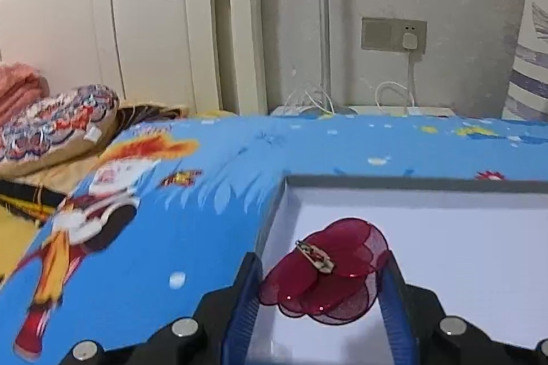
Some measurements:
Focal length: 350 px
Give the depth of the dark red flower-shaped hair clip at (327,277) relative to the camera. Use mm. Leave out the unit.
103

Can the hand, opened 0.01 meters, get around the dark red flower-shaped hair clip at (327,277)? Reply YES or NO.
NO.

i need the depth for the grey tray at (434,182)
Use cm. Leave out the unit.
28.3

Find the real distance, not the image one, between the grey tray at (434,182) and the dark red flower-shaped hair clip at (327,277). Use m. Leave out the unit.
0.205

